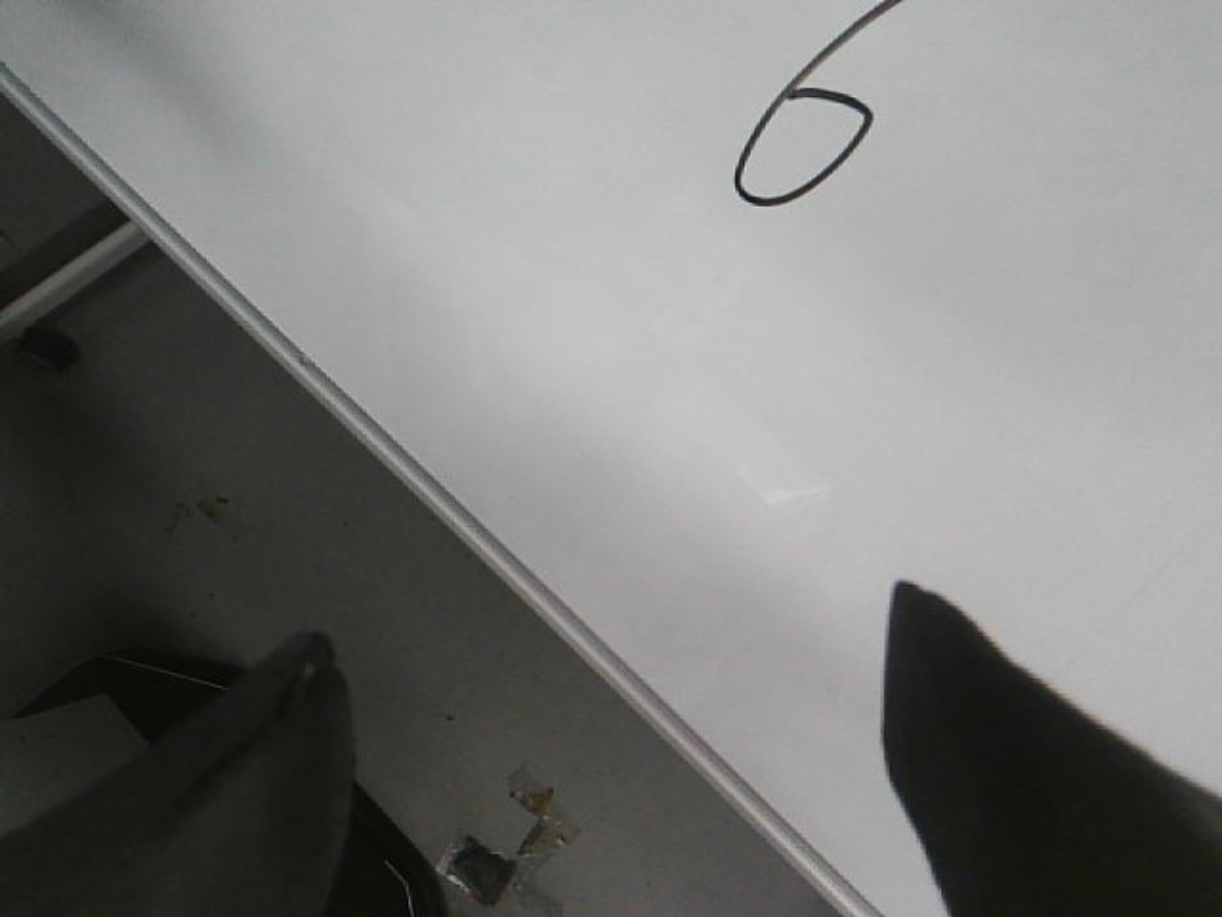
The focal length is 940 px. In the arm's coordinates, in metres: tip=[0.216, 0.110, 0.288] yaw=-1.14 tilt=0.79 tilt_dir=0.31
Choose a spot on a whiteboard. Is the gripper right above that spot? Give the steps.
Whiteboard: pixel (575, 342)
Spot straight below the gripper: (521, 844)
Gap right in the picture ≈ 0.010 m
Gap up in the picture ≈ 0.185 m
Picture right, in the arm's axes = (cos(yaw), sin(yaw)) = (cos(-1.14), sin(-1.14)) = (0.418, -0.909)
Picture up, in the arm's axes = (-sin(yaw), cos(yaw)) = (0.909, 0.418)
Move = gap right · picture right + gap up · picture up = 0.010 · (0.418, -0.909) + 0.185 · (0.909, 0.418) = (0.172, 0.068) m
New position = tip + move = (0.216, 0.110) + (0.172, 0.068) = (0.388, 0.178) m
Distance to move = √(0.172² + 0.068²) = 0.185 m
Lined up (within 0.02 m)? 0.185 ≥ 0.02, so no
